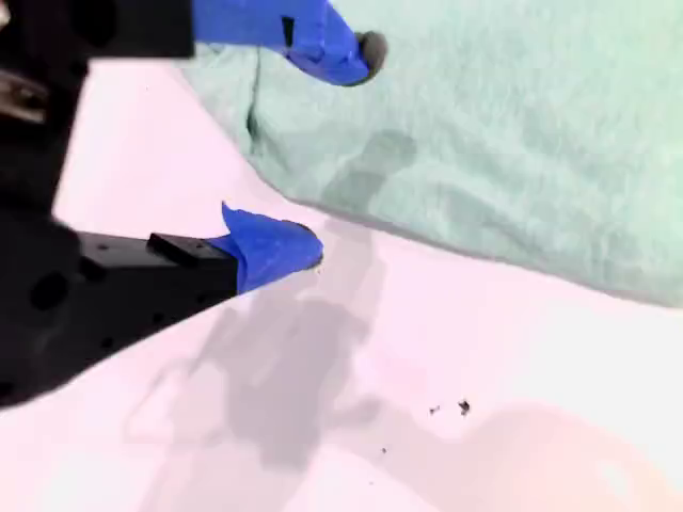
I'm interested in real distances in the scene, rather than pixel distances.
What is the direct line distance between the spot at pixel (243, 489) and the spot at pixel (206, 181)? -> 131 mm
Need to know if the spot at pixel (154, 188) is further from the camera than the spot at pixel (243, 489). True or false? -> true
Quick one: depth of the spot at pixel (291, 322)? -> 159 mm
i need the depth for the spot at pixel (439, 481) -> 127 mm
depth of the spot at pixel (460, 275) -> 139 mm
